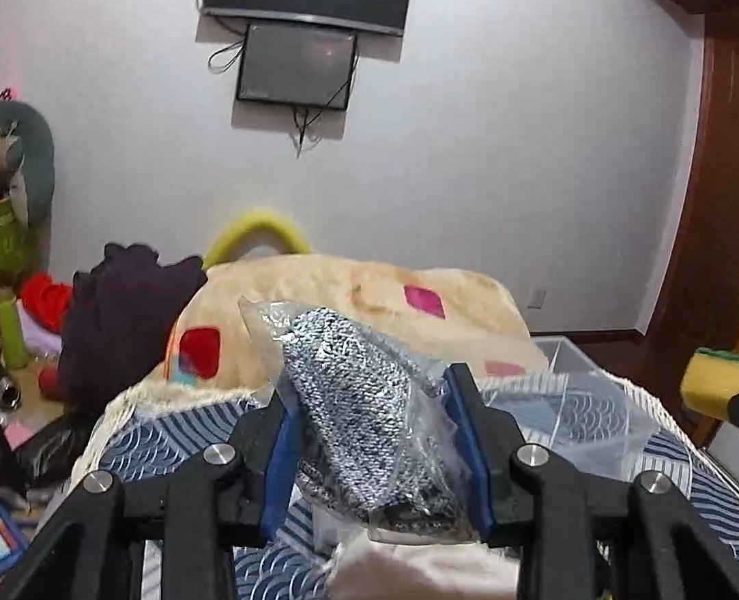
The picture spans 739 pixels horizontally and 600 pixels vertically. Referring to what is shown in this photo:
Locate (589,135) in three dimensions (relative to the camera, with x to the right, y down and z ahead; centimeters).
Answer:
(100.6, -74.0, 162.2)

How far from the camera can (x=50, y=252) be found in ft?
4.469

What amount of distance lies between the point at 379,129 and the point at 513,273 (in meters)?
0.887

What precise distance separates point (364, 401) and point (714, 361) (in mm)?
216

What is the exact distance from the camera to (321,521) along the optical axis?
0.223 meters

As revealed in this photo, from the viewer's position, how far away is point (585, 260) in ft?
6.220

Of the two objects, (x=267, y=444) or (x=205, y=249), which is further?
(x=205, y=249)

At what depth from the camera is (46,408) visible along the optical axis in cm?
60.9

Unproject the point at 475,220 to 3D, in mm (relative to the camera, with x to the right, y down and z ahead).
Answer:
(444, -329, 1688)

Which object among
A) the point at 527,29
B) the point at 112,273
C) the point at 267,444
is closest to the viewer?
the point at 267,444

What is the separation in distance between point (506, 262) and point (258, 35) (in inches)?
54.24

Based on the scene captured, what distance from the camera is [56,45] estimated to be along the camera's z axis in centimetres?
103.8

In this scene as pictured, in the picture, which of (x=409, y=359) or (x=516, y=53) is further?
(x=516, y=53)

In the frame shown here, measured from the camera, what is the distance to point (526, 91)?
1.493 meters

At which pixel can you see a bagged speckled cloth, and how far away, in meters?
(357,416), 0.097 meters

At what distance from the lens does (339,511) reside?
0.095 metres

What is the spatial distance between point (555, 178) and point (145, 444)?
183.1 cm

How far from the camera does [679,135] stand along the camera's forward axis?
171.9 centimetres
